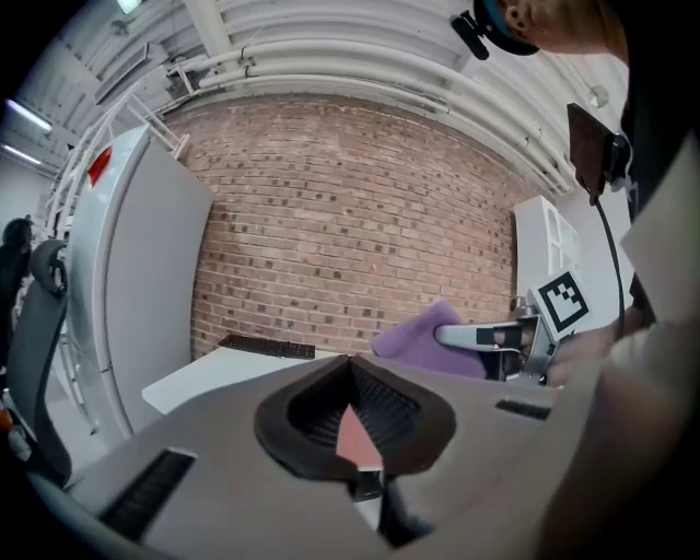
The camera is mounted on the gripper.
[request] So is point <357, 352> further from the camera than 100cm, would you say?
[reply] No.
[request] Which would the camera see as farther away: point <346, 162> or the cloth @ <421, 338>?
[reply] point <346, 162>
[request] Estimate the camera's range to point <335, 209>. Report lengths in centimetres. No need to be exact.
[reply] 86
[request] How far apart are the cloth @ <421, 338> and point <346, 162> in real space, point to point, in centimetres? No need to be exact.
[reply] 103
